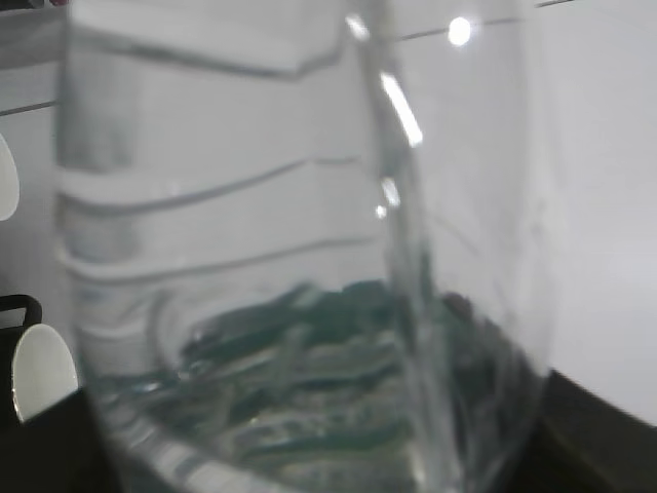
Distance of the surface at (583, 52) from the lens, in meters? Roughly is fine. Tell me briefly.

0.46 m or so.

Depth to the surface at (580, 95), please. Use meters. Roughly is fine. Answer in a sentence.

The depth is 0.46 m.

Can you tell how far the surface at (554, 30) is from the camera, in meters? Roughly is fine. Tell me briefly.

About 0.46 m.

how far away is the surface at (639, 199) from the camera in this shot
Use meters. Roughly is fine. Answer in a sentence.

Its depth is about 0.45 m.

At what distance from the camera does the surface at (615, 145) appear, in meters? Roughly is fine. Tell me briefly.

Close to 0.46 m.

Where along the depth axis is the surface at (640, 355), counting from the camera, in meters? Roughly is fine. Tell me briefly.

Estimated at 0.45 m.

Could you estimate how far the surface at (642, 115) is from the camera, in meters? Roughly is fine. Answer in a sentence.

The camera is 0.46 m from the surface at (642, 115).

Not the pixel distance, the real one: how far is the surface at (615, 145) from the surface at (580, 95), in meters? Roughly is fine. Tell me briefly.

Best guess: 0.05 m.

